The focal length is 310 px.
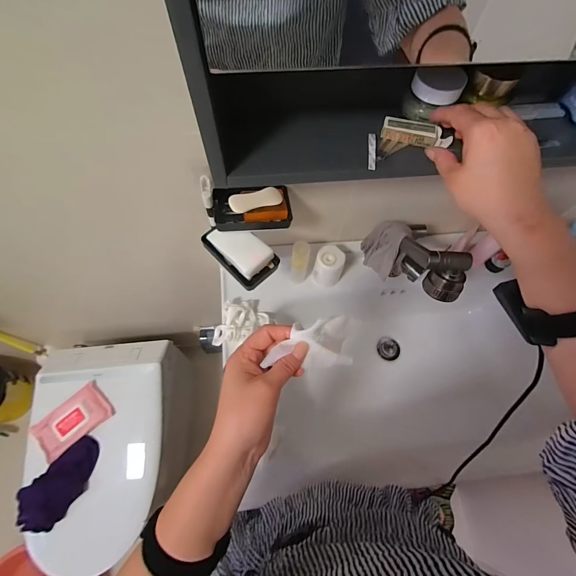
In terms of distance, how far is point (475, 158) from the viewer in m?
0.276

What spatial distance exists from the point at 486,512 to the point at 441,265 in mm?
1280

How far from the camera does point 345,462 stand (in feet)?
2.213

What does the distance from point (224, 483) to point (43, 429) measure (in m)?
0.914

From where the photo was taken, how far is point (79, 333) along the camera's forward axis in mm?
1331

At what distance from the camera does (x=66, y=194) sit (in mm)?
1091

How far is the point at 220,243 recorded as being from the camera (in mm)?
521

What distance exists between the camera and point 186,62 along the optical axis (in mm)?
235

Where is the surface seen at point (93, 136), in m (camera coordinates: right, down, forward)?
(-0.710, -0.553, 1.128)

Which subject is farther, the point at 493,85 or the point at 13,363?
the point at 13,363

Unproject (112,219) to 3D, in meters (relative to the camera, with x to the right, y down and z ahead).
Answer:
(-0.733, -0.287, 1.294)

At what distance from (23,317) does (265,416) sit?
124.9cm

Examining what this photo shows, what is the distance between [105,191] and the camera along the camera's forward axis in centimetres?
122.2

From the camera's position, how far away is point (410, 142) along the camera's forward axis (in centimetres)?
37.1

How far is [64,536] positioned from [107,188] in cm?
114.5

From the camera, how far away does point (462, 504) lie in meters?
1.261

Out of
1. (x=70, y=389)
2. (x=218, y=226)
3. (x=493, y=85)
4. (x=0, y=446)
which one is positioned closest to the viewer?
(x=493, y=85)

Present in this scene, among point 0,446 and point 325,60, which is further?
point 0,446

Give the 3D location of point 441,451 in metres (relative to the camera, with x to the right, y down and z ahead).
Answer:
(0.349, 0.370, 0.701)

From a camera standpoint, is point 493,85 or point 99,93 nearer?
point 493,85

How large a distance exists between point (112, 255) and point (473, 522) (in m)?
1.832

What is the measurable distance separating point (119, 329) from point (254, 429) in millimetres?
1438

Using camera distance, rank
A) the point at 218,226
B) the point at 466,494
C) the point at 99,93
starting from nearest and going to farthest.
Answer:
the point at 218,226 < the point at 99,93 < the point at 466,494
